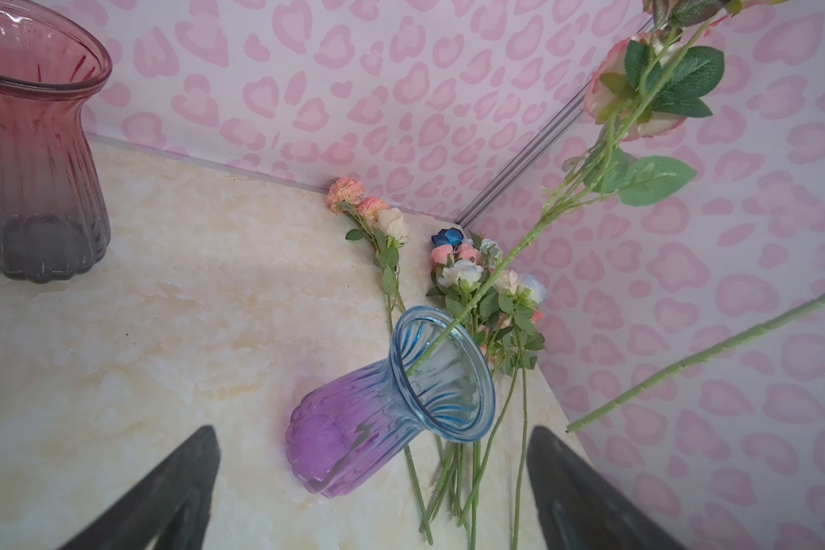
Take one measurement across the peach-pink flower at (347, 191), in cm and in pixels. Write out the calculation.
True span ≈ 7.6 cm
Edges: (326, 203), (362, 183)
Apparent span = sqrt((362 - 326)^2 + (203 - 183)^2) = 41 px
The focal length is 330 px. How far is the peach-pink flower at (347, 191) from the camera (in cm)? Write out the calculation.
Distance = focal length * true span / apparent span = 330 * 7.6 / 41 = 61.2 cm
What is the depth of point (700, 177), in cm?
60.1
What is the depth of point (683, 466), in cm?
59.2
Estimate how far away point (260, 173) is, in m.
0.613
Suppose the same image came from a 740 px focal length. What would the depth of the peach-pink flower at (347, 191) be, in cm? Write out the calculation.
Distance = focal length * true span / apparent span = 740 * 7.6 / 41 = 137.2 cm
